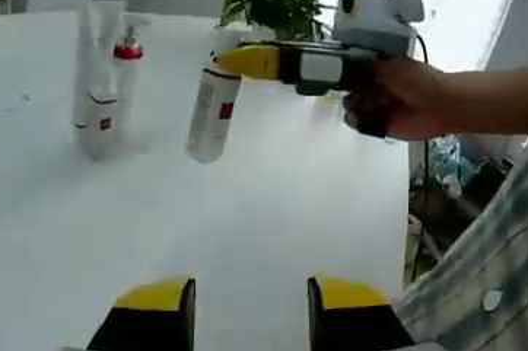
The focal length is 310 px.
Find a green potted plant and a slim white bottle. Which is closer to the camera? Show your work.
Green potted plant: pixel (280, 3), depth ≈ 97.0 cm
Slim white bottle: pixel (219, 89), depth ≈ 25.4 cm
Compare the depths: 25.4 < 97.0
Closer: slim white bottle
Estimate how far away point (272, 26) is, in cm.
101.4
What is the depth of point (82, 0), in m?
2.37
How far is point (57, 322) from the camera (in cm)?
17.2
